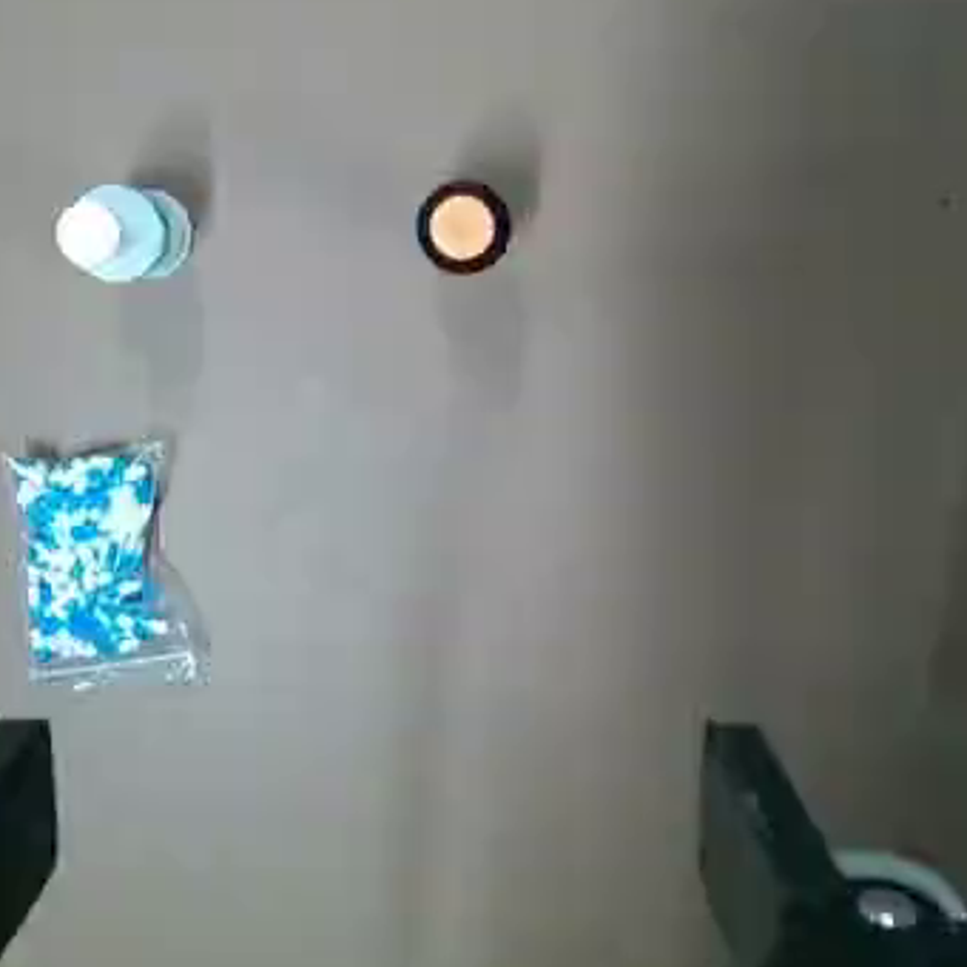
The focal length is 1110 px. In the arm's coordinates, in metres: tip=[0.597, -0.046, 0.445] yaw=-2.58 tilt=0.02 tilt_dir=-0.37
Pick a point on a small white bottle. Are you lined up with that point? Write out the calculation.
Small white bottle: at (118, 231)
Going straight down, the gripper lands at: (452, 386)
Gap right in the image ≈ -0.151 m
Gap up in the image ≈ 0.081 m
Image right, in the arm's axes = (cos(yaw), sin(yaw)) = (cos(-2.58), sin(-2.58)) = (-0.846, -0.533)
Image up, in the arm's axes = (-sin(yaw), cos(yaw)) = (0.533, -0.846)
Move = gap right · image right + gap up · image up = -0.151 · (-0.846, -0.533) + 0.081 · (0.533, -0.846) = (0.171, 0.012) m
New position = tip + move = (0.597, -0.046) + (0.171, 0.012) = (0.768, -0.034) m
Length of the move = √(0.171² + 0.012²) = 0.171 m
Lined up (within 0.02 m)? 0.171 ≥ 0.02, so no
